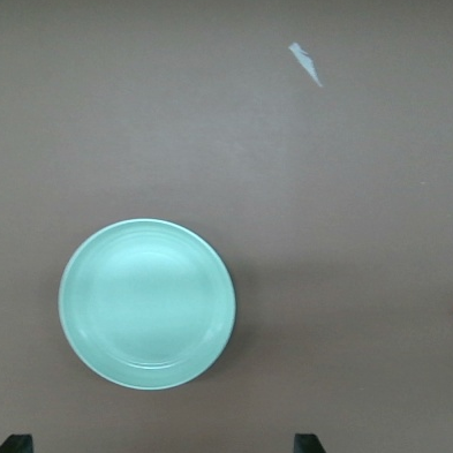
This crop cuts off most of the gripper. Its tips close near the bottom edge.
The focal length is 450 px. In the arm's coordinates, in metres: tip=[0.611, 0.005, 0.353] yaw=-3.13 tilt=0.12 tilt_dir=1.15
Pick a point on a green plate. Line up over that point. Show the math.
Green plate: at (146, 296)
Spot straight below the gripper: (199, 268)
Gap right in the image ≈ -0.062 m
Gap up in the image ≈ -0.032 m
Image right, in the arm's axes = (cos(yaw), sin(yaw)) = (cos(-3.13), sin(-3.13)) = (-1.000, -0.012)
Image up, in the arm's axes = (-sin(yaw), cos(yaw)) = (0.012, -1.000)
Move = gap right * image right + gap up * image up = -0.062 * (-1.000, -0.012) + (-0.032) * (0.012, -1.000) = (0.062, 0.033) m
Goal = tip + move = (0.611, 0.005) + (0.062, 0.033) = (0.673, 0.038) m
Length of the move = sqrt(0.062^2 + 0.033^2) = 0.070 m
Lined up already (within 0.02 m)? 0.070 >= 0.02, so no
